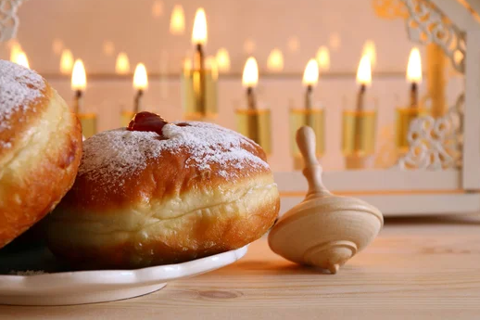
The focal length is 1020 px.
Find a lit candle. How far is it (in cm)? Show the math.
Pixel: (200, 57)
Opposite edges: (199, 8), (201, 112)
Apparent size = sqrt((201 - 199)^2 + (112 - 8)^2) = 104 px
Actual size ≈ 5.7 cm
Depth = focal length * actual size / apparent size = 1020 * 5.7 / 104 = 55.9 cm
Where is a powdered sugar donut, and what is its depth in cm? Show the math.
Pixel: (162, 197)
Opposite edges: (47, 221), (271, 174)
Apparent size = sqrt((271 - 47)^2 + (221 - 174)^2) = 229 px
Actual size ≈ 8.5 cm
Depth = focal length * actual size / apparent size = 1020 * 8.5 / 229 = 37.9 cm
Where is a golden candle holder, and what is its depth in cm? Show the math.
Pixel: (359, 134)
Opposite edges: (356, 168), (366, 100)
Apparent size = sqrt((366 - 356)^2 + (168 - 100)^2) = 69 px
Actual size ≈ 3.8 cm
Depth = focal length * actual size / apparent size = 1020 * 3.8 / 69 = 56.2 cm
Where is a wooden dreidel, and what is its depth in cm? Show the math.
Pixel: (323, 221)
Opposite edges: (305, 126), (334, 273)
Apparent size = sqrt((334 - 305)^2 + (273 - 126)^2) = 150 px
Actual size ≈ 6.1 cm
Depth = focal length * actual size / apparent size = 1020 * 6.1 / 150 = 41.5 cm
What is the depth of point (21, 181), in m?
0.35
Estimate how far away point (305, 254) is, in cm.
42.0
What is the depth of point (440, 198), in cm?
53.2
